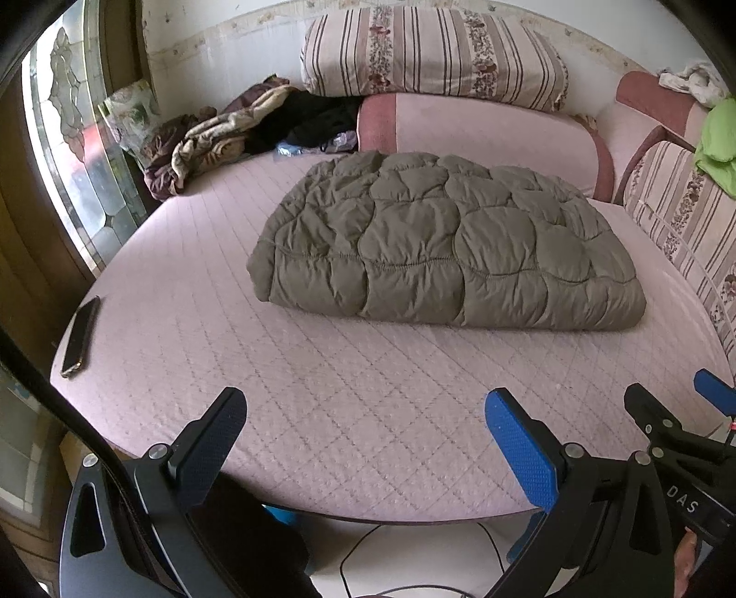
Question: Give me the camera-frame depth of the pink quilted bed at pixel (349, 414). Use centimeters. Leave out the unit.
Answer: 25.4

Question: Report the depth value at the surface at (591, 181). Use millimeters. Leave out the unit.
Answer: 595

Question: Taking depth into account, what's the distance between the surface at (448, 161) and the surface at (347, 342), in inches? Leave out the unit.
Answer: 12.6

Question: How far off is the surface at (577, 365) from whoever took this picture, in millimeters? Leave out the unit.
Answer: 269

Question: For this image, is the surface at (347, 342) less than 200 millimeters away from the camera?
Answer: No.

